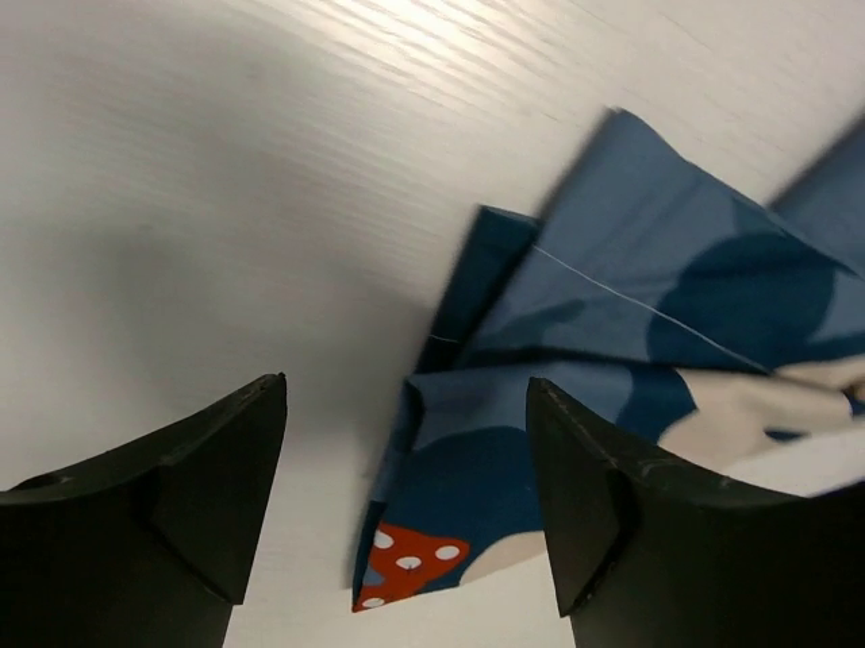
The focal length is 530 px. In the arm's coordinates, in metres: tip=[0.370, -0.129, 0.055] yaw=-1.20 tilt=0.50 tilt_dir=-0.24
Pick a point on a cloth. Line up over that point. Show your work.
Cloth: pixel (698, 316)
Going straight down, the gripper lands at: (373, 326)
Error right in the image: about 0.121 m
Error up in the image: about -0.005 m
Image right, in the arm's axes = (cos(yaw), sin(yaw)) = (cos(-1.20), sin(-1.20)) = (0.362, -0.932)
Image up, in the arm's axes = (-sin(yaw), cos(yaw)) = (0.932, 0.362)
Move = error right * image right + error up * image up = 0.121 * (0.362, -0.932) + (-0.005) * (0.932, 0.362) = (0.039, -0.115) m
New position = tip + move = (0.370, -0.129) + (0.039, -0.115) = (0.409, -0.244) m
Distance to move = sqrt(0.039^2 + (-0.115)^2) = 0.121 m
Lined up before the move (within 0.02 m)? 0.121 >= 0.02, so no
